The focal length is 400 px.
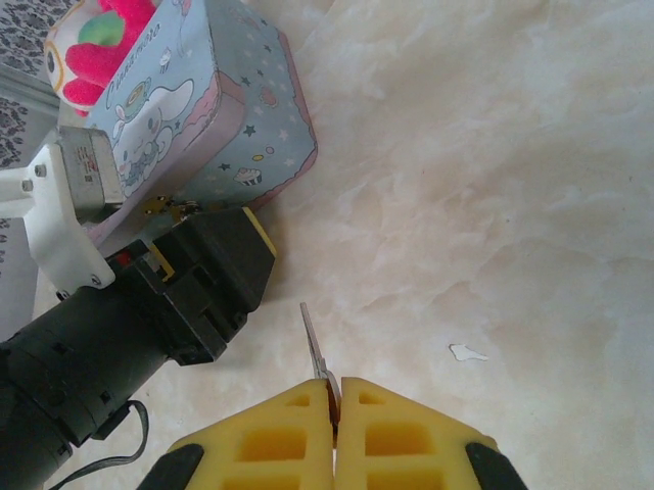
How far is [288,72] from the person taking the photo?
0.265m

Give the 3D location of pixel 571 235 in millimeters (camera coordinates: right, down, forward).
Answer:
(93, -5, 152)

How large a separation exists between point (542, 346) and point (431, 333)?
0.151ft

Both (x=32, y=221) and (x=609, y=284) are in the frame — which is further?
(x=32, y=221)

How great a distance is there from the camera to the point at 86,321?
0.175 metres

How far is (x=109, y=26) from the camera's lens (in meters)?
0.392

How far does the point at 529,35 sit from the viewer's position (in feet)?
0.572

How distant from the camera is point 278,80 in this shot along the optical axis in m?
0.249

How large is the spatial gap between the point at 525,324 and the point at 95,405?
0.178 meters

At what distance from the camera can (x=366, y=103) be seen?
23.0cm

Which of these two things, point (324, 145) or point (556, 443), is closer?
point (556, 443)

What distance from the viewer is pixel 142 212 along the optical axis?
0.793ft

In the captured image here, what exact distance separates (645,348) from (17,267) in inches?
31.63

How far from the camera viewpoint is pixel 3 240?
2.123ft

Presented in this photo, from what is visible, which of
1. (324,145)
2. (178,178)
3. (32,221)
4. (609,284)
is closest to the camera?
(609,284)

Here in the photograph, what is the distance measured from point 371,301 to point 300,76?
6.50 inches

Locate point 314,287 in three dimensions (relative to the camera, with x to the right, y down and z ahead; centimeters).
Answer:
(-0.8, 2.2, 23.4)
